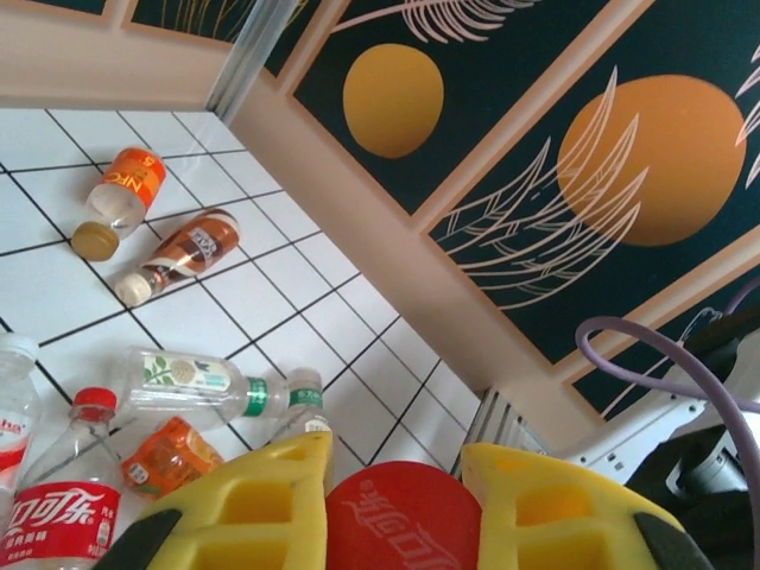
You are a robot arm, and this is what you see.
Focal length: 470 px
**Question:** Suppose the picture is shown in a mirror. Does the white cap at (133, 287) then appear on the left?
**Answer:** no

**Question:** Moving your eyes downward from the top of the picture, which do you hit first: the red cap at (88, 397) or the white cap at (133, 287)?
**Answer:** the white cap

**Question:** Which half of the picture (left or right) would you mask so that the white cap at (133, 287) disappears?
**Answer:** left

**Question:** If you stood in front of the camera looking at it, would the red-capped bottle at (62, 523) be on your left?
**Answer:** no

